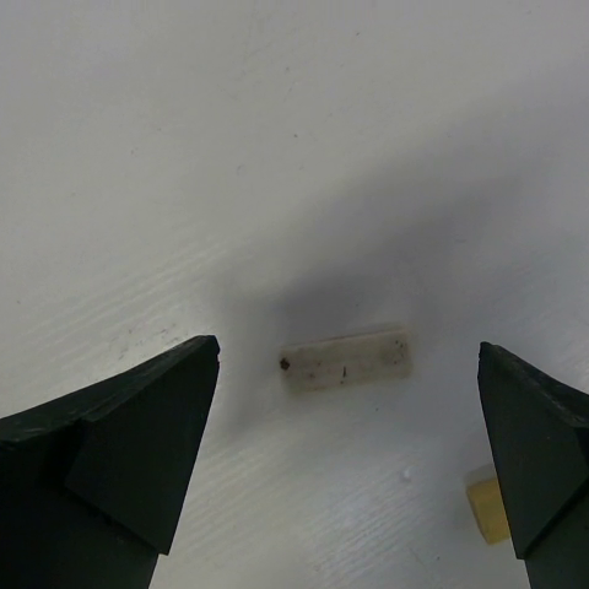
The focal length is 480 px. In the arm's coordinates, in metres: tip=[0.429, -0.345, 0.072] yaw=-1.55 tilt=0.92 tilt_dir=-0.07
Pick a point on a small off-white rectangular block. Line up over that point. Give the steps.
Small off-white rectangular block: pixel (349, 361)
Going straight down, the gripper lands at: (337, 344)
Gap right in the image ≈ 0.005 m
Gap up in the image ≈ -0.007 m
Image right, in the arm's axes = (cos(yaw), sin(yaw)) = (cos(-1.55), sin(-1.55)) = (0.021, -1.000)
Image up, in the arm's axes = (-sin(yaw), cos(yaw)) = (1.000, 0.021)
Move = gap right × image right + gap up × image up = 0.005 × (0.021, -1.000) + (-0.007) × (1.000, 0.021) = (-0.007, -0.005) m
New position = tip + move = (0.429, -0.345) + (-0.007, -0.005) = (0.422, -0.350) m
Distance to move = √((-0.007)² + (-0.005)²) = 0.009 m
Already lined up (within 0.02 m)? 0.009 < 0.02, so yes
